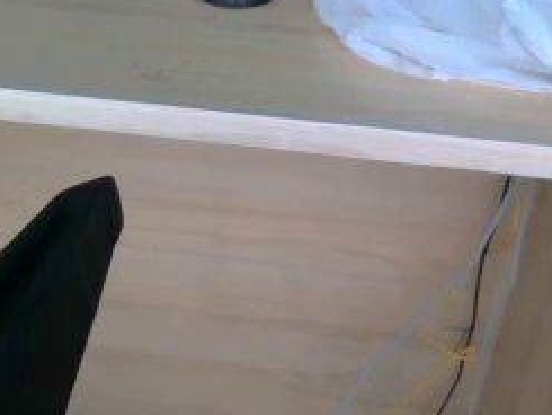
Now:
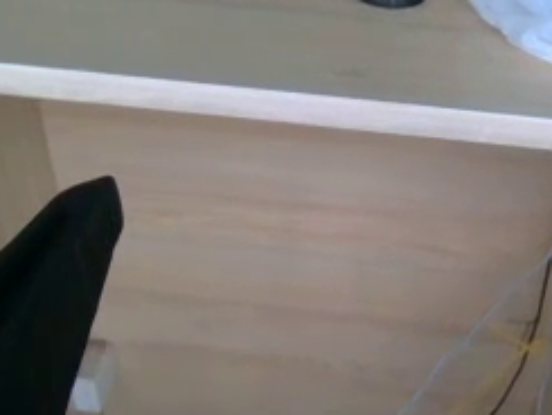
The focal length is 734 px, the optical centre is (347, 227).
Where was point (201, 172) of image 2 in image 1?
[122, 174]
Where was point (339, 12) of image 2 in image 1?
[176, 13]
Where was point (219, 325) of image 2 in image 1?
[151, 329]
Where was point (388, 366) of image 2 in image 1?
[323, 372]
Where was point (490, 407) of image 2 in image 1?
out of view
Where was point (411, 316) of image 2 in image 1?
[342, 322]
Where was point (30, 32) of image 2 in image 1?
out of view
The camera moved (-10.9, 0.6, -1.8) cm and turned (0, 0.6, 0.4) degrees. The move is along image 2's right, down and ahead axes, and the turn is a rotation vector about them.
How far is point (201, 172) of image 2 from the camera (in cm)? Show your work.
Same point in image 1: (122, 174)
Lens distortion: small
With the camera's turn undone = (122, 174) rotated by (0, -0.6, -0.4) degrees = (113, 175)
Disparity in x = 113 - 201 = -88 px
Pixels from centre = 113 - 347 = -234 px
Depth = (focal length × move right - pixels from centre × move ahead) / disparity = (734 × (-10.9) - (-234) × (-1.8)) / (-88) = (-8000.6 - 421.2) / (-88) = -8421.8 / (-88) = 95.7 cm
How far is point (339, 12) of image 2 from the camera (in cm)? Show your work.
Same point in image 1: (176, 13)
Lens distortion: small
With the camera's turn undone = (176, 13) rotated by (0, -0.6, -0.4) degrees = (166, 14)
Disparity in x = 166 - 339 = -173 px
Pixels from centre = 166 - 347 = -181 px
Depth = (focal length × move right - pixels from centre × move ahead) / disparity = (734 × (-10.9) - (-181) × (-1.8)) / (-173) = (-8000.6 - 325.8) / (-173) = -8326.4 / (-173) = 48.1 cm
